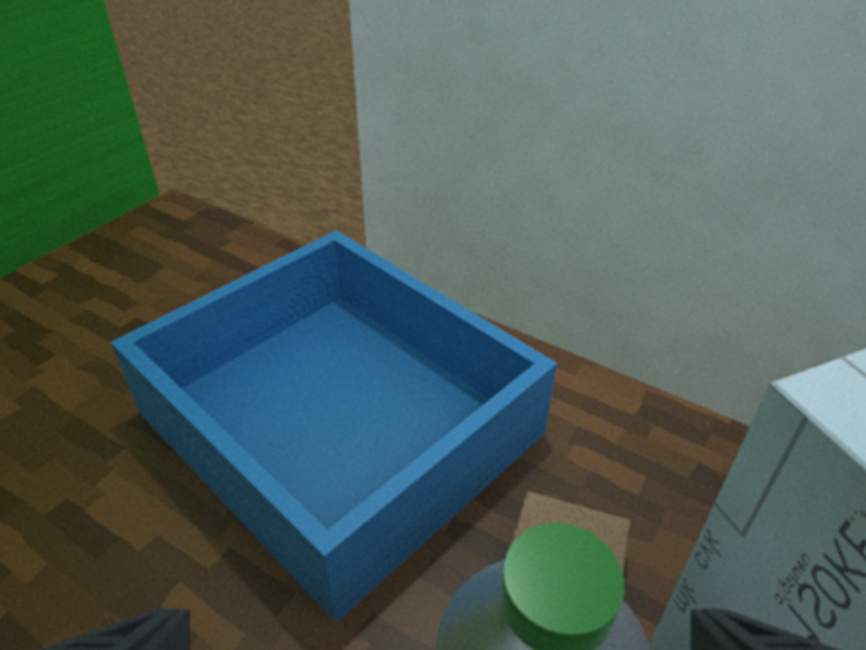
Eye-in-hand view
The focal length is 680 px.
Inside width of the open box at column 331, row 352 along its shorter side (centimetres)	14.0 cm
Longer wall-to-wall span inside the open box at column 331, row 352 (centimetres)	16.6 cm
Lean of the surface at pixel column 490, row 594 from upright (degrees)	33°
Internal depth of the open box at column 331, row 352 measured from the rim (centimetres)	4.8 cm
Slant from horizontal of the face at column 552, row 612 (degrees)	0°
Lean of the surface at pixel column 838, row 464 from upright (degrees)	0°
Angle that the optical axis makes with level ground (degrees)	41°
